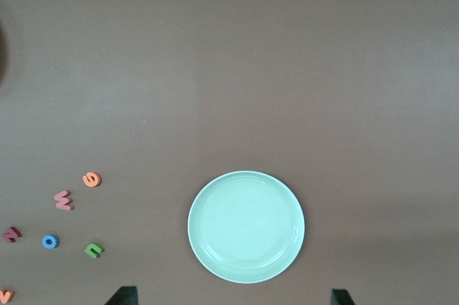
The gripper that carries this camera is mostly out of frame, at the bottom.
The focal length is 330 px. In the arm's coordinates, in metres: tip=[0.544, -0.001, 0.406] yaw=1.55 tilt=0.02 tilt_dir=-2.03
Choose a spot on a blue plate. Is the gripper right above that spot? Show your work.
Blue plate: at (246, 226)
Spot straight below the gripper: (254, 186)
Error right in the image ≈ -0.016 m
Error up in the image ≈ -0.072 m
Image right, in the arm's axes = (cos(yaw), sin(yaw)) = (cos(1.55), sin(1.55)) = (0.021, 1.000)
Image up, in the arm's axes = (-sin(yaw), cos(yaw)) = (-1.000, 0.021)
Move = error right · image right + error up · image up = -0.016 · (0.021, 1.000) + (-0.072) · (-1.000, 0.021) = (0.072, -0.018) m
Goal = tip + move = (0.544, -0.001) + (0.072, -0.018) = (0.616, -0.019) m
Distance to move = √(0.072² + (-0.018)²) = 0.074 m
Lined up (within 0.02 m)? 0.074 ≥ 0.02, so no
